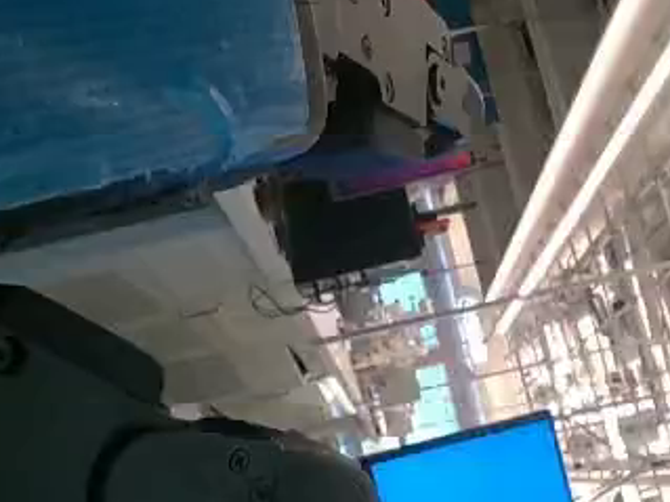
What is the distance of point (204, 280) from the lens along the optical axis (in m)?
2.223

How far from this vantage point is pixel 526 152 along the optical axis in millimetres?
5538

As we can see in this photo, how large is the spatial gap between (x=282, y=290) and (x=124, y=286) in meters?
0.511

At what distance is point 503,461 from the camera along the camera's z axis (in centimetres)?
146.2

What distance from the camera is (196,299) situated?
2.350 m

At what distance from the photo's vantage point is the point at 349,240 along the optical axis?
2.484 meters

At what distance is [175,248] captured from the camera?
1985mm

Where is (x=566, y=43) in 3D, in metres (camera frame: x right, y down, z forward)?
(1.429, -1.273, 5.250)

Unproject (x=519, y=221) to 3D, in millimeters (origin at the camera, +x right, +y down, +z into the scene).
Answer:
(1234, -187, 5560)

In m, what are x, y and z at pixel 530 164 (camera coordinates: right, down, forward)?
(1.289, -0.557, 5.529)

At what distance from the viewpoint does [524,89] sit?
5.605m

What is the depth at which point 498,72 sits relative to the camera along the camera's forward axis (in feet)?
18.450

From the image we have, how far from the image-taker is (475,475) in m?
1.454
